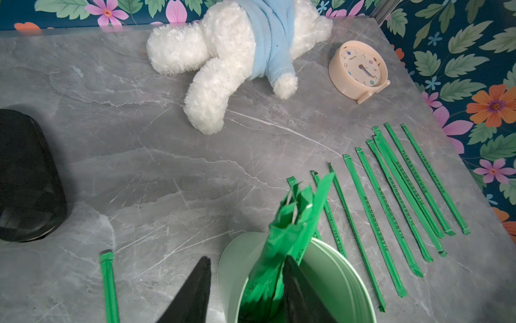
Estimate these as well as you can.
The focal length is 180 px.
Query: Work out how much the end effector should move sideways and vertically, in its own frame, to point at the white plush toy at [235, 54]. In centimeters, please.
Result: The gripper should go 2.1 cm left and 10.1 cm up.
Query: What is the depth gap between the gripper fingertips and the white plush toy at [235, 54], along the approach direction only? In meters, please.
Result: 0.242 m along the approach axis.
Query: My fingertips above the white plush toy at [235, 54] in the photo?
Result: No.
